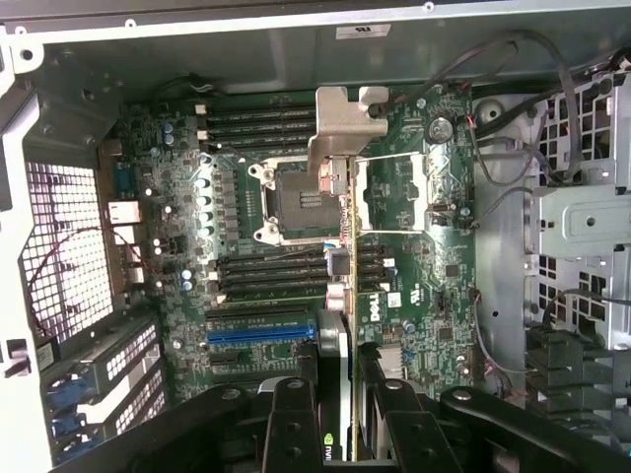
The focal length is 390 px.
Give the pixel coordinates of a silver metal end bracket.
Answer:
(342, 133)

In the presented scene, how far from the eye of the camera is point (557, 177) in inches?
11.23

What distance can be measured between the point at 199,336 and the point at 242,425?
27.1 cm

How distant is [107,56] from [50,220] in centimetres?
10.5

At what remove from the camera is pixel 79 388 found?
0.754 feet

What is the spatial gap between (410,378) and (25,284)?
0.31 m

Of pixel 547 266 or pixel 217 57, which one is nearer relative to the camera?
pixel 217 57

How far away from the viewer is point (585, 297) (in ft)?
0.99

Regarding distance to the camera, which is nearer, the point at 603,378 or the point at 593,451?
the point at 593,451

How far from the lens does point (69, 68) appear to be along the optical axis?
219 millimetres

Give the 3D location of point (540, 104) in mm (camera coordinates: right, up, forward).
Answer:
(199, 120, 339)

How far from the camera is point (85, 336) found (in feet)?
0.87

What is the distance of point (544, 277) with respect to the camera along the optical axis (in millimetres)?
349

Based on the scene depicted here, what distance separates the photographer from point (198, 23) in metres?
0.18

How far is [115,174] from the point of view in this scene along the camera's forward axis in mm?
321

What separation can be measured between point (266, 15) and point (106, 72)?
0.13m

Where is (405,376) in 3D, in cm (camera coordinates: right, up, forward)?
(8.3, -12.3, 35.2)
